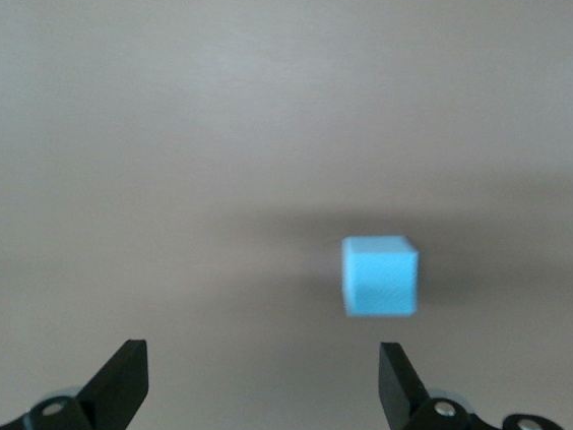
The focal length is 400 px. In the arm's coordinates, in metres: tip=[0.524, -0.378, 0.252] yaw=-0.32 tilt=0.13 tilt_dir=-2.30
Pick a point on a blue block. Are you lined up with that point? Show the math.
Blue block: at (380, 264)
Going straight down, the gripper lands at: (292, 210)
Gap right in the image ≈ 0.082 m
Gap up in the image ≈ -0.038 m
Image right, in the arm's axes = (cos(yaw), sin(yaw)) = (cos(-0.32), sin(-0.32)) = (0.949, -0.315)
Image up, in the arm's axes = (-sin(yaw), cos(yaw)) = (0.315, 0.949)
Move = gap right × image right + gap up × image up = 0.082 × (0.949, -0.315) + (-0.038) × (0.315, 0.949) = (0.066, -0.062) m
Goal = tip + move = (0.524, -0.378) + (0.066, -0.062) = (0.590, -0.440) m
Length of the move = √(0.066² + (-0.062)²) = 0.091 m
Lined up (within 0.02 m)? 0.091 ≥ 0.02, so no
